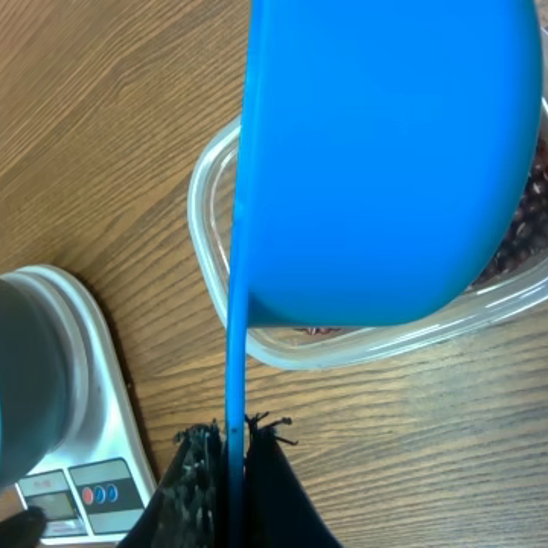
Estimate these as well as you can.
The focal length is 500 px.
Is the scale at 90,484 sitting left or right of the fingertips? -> left
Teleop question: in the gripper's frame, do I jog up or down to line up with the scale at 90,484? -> down
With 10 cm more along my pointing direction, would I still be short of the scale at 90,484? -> yes
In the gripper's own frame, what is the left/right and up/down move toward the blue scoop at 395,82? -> 2.3 cm to the right / 6.6 cm up
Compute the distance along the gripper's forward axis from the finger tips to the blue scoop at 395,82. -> 0.9 cm
